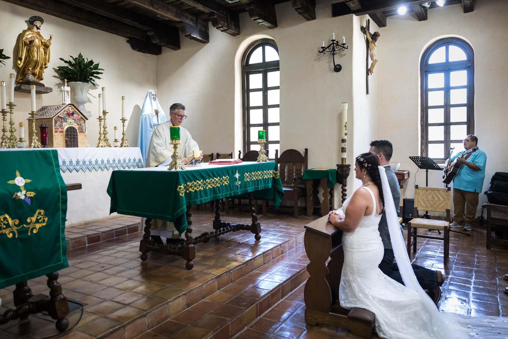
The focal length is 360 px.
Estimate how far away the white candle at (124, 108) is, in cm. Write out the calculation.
Endpoints: (123, 96), (123, 118)
Actual span: about 38.2 cm
Apparent span = 118 - 96 = 22 px
Depth = focal length * actual span / apparent span = 360 * 38.2 / 22 = 625.1 cm
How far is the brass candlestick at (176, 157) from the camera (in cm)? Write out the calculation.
Endpoints: (174, 139), (176, 170)
Actual span: about 32.1 cm
Apparent span = sqrt((176 - 174)^2 + (170 - 139)^2) = 31 px
Depth = focal length * actual span / apparent span = 360 * 32.1 / 31 = 372.8 cm
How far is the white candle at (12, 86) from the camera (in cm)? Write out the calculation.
Endpoints: (12, 73), (11, 102)
Actual span: about 38.0 cm
Apparent span = sqrt((12 - 11)^2 + (102 - 73)^2) = 29 px
Depth = focal length * actual span / apparent span = 360 * 38.0 / 29 = 471.7 cm
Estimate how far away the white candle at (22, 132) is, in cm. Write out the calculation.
Endpoints: (21, 122), (22, 140)
Actual span: about 25.7 cm
Apparent span = sqrt((22 - 21)^2 + (140 - 122)^2) = 18 px
Depth = focal length * actual span / apparent span = 360 * 25.7 / 18 = 514.0 cm
